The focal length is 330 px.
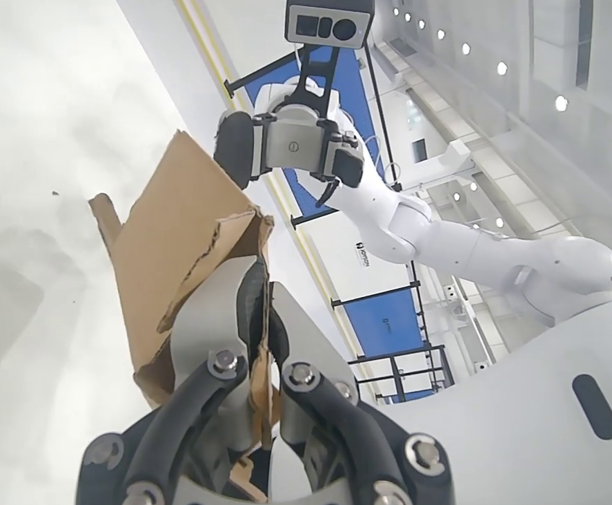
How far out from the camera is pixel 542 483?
0.33m

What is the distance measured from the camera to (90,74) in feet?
1.27

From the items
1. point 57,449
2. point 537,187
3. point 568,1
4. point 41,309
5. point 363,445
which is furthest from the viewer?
point 537,187

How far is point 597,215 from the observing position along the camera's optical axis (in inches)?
173.23

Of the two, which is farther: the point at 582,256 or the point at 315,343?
the point at 582,256

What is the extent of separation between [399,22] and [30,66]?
26.898 ft

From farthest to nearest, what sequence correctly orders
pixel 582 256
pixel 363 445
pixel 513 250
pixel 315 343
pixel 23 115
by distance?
pixel 513 250 → pixel 582 256 → pixel 23 115 → pixel 315 343 → pixel 363 445

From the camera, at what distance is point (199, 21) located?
2.60 meters

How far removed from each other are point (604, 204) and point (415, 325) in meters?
2.78

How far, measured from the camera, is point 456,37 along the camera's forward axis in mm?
6032

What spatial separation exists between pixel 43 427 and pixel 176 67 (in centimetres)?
235.3

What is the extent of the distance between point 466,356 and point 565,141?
10.418ft

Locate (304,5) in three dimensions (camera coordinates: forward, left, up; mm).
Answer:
(260, 1, 184)

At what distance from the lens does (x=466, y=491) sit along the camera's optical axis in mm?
376

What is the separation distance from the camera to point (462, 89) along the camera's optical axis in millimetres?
6216

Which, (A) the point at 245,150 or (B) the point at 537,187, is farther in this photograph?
(B) the point at 537,187

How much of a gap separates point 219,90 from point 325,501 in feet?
10.20

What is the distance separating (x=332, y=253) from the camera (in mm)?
4166

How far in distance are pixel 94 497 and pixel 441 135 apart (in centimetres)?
707.3

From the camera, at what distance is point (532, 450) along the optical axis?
1.167ft

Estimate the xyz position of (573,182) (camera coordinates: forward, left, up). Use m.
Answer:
(4.667, -3.510, 0.923)

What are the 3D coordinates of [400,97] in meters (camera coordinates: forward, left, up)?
(6.482, -1.712, 2.809)

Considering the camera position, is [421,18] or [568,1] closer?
[568,1]
